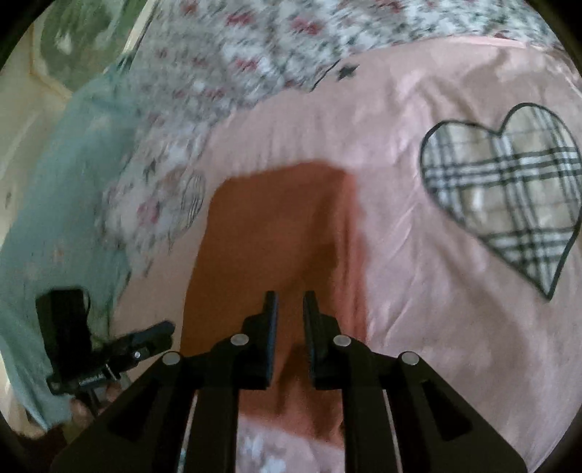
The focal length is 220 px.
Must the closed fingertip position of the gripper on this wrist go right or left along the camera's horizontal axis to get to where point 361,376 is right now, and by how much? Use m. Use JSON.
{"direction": "right", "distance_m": 0.022}

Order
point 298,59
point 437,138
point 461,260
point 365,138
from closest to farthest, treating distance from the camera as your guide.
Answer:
point 461,260 → point 437,138 → point 365,138 → point 298,59

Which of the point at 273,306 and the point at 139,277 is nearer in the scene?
the point at 273,306

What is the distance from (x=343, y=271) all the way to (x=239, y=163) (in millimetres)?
278

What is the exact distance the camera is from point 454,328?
12.2 centimetres

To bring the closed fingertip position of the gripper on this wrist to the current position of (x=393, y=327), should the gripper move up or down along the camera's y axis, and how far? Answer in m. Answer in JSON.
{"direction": "down", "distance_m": 0.032}

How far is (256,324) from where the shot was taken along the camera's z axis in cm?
9.4

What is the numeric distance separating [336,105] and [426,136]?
135 mm

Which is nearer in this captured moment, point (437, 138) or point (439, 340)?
point (439, 340)

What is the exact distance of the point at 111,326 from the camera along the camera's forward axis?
46.5 cm

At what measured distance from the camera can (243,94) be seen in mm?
394

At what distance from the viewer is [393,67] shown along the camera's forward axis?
0.215 m

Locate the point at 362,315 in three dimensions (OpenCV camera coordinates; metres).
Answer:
(0.055, 0.055, 0.154)

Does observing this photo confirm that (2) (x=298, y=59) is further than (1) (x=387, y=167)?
Yes

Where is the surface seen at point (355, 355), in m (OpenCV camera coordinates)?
(0.024, 0.040, 0.069)

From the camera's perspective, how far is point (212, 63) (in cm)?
31.8

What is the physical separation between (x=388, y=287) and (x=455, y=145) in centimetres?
16.0

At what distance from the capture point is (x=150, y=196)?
1.604 feet

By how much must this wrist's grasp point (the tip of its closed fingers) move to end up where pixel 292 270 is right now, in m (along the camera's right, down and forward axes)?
(0.002, -0.011, 0.064)

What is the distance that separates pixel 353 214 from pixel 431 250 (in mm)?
77

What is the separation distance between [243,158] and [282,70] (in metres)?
0.191

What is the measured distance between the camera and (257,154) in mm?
339

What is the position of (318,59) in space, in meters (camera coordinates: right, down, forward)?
(0.052, -0.311, 0.289)

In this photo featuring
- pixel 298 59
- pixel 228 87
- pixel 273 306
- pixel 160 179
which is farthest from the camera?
pixel 160 179

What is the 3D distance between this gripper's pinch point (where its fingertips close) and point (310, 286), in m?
0.049

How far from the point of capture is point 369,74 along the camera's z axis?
235mm

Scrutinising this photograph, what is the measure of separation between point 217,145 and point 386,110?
1.142 ft
